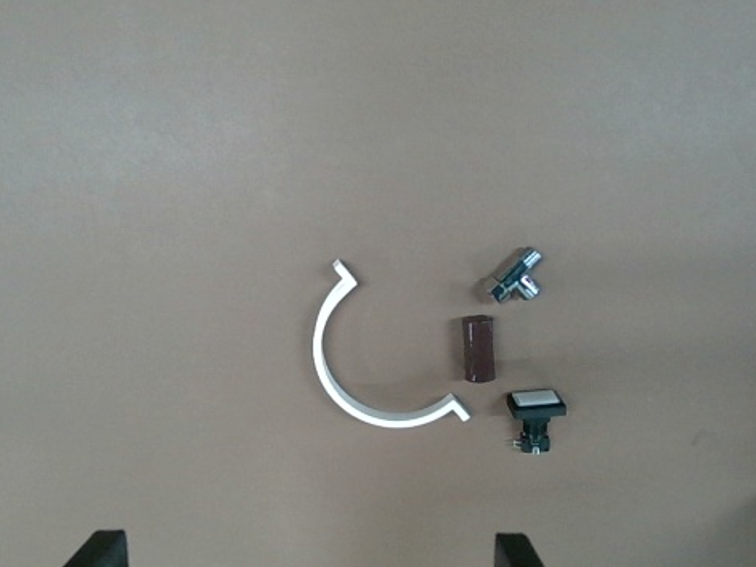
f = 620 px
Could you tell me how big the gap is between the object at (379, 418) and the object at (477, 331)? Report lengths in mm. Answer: 20 millimetres
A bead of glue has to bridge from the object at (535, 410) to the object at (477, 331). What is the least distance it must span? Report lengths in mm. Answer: 29 millimetres
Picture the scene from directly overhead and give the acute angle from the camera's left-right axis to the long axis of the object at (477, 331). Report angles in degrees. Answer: 85 degrees
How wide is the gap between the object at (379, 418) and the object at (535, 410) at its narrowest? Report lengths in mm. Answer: 40 millimetres
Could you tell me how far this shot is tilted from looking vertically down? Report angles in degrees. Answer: 9 degrees
